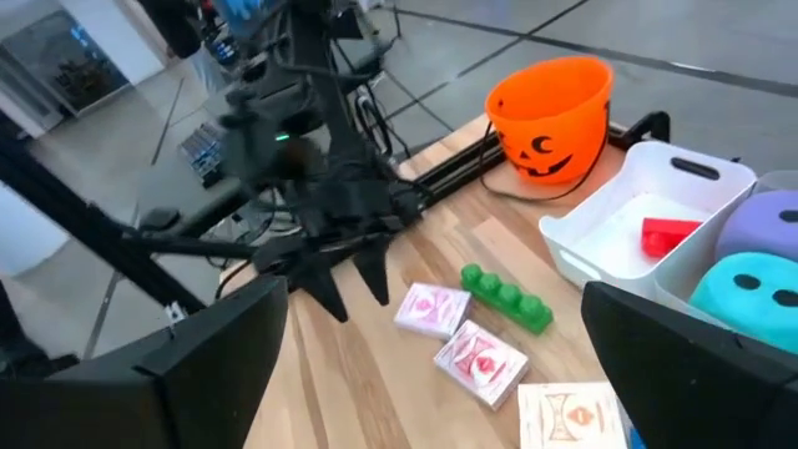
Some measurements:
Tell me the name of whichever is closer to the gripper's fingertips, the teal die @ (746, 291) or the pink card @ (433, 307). teal die
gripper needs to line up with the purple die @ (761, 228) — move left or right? right
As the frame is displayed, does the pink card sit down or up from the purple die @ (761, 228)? down
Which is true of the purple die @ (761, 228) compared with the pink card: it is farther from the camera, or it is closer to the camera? closer
